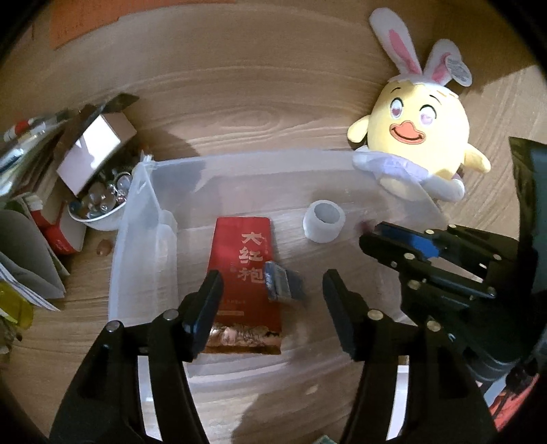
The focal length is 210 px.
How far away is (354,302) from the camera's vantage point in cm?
8.4

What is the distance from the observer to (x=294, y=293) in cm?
16.7

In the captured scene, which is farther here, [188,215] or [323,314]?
[188,215]

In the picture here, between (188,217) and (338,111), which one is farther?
(338,111)

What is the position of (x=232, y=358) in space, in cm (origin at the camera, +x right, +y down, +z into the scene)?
(-3.0, 10.4, 13.2)

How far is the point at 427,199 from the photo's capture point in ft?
0.54

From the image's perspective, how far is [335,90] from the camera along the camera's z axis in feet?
0.79

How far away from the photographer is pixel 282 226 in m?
0.21

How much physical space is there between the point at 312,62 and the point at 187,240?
0.25m

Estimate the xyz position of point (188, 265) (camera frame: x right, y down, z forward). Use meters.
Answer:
(-0.076, 0.041, 0.175)

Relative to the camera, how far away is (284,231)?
0.21m

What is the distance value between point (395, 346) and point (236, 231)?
16.4 centimetres

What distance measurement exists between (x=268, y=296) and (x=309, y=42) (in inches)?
10.68

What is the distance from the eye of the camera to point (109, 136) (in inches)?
4.87

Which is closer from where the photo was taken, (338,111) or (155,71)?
(155,71)

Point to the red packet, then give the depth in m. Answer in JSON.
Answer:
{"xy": [248, 269], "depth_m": 0.169}

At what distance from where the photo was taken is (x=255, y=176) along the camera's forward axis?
18.1 centimetres

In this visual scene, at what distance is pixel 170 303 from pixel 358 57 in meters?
0.35
